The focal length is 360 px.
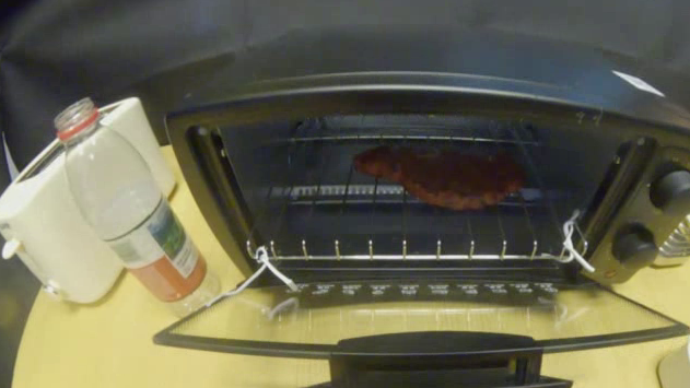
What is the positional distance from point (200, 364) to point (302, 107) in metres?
0.231

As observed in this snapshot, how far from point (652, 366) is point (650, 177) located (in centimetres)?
18.5

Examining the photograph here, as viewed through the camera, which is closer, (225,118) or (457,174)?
(225,118)

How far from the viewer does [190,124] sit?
0.453ft

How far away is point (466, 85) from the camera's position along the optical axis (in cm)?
12.1

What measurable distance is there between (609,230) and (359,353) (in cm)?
16.0

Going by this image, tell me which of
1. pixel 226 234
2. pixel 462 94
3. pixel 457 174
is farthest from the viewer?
pixel 457 174

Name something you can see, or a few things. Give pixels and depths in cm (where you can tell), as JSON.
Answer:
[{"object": "water bottle", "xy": [127, 206]}, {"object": "black electric oven", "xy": [444, 102], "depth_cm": 12.1}, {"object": "white appliance", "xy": [50, 222]}]

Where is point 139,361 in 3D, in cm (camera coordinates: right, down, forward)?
(-19.5, 14.6, 23.9)

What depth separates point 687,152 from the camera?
0.106 meters

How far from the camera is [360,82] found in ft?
0.423

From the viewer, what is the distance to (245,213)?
200 mm

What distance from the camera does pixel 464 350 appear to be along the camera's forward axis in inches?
4.46

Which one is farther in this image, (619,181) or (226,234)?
(226,234)

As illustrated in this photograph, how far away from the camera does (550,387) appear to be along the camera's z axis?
0.094m

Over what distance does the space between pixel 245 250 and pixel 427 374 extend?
142 mm

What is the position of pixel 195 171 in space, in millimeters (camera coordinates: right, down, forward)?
(-72, -16, 157)

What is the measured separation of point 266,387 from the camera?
0.209 m
